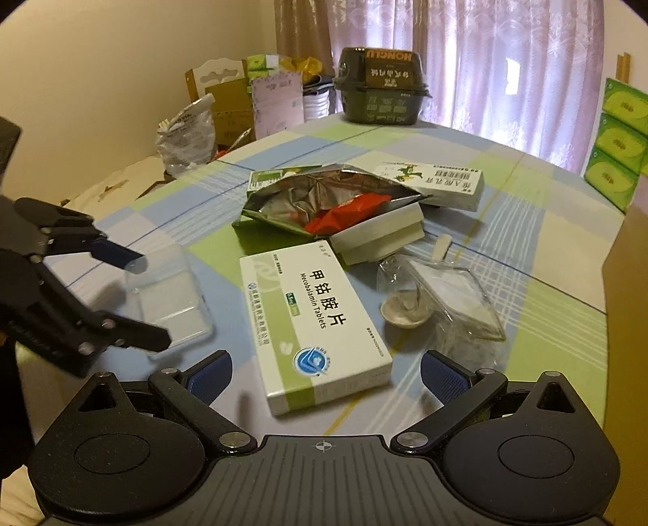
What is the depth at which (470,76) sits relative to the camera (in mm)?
1063

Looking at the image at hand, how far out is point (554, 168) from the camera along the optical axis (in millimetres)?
459

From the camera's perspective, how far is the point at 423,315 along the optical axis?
0.579 feet

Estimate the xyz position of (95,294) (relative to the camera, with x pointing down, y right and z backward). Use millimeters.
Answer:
(14, -217, -234)

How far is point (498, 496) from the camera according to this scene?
0.036 m

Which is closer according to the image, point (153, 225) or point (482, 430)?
point (482, 430)

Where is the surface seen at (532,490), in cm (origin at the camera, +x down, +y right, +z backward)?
(3.8, 3.8, -3.4)

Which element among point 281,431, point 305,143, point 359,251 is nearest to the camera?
point 281,431

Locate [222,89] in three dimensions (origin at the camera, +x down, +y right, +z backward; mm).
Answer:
(-785, -404, -1028)

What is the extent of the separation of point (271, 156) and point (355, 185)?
247mm

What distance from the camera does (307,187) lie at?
26.0 cm

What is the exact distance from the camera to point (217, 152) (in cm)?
110.5

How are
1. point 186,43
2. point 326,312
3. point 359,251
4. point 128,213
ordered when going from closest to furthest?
point 326,312
point 359,251
point 128,213
point 186,43

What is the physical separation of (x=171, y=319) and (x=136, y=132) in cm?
163.6

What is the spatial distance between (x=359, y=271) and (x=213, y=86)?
4.081ft

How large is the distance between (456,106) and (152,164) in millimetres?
1524

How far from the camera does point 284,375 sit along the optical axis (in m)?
0.152

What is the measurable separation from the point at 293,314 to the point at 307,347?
0.026 meters

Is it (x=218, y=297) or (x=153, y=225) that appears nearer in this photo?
(x=218, y=297)

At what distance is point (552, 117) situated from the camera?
2.997ft

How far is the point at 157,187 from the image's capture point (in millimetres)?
807

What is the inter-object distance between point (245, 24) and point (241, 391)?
2.125 metres
